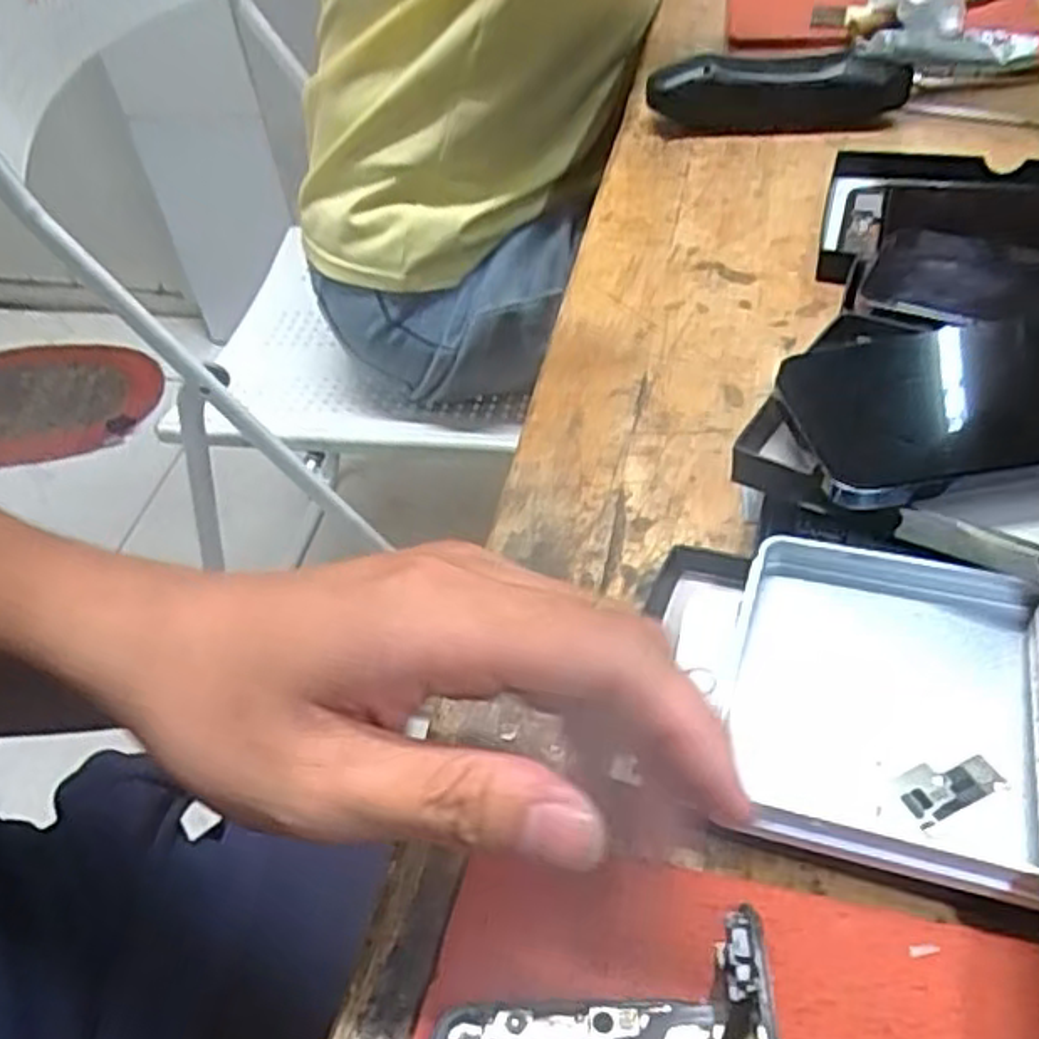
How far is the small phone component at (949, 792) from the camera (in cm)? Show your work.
Edge pixels: (904, 809), (989, 762)
Actual span ≈ 2.7 cm
Span in pixels = √((989 - 904)² + (809 - 762)²) = 97 px
Focal length ≈ 960 px
Depth = focal length · actual span / span in pixels = 960 · 2.7 / 97 = 26.7 cm
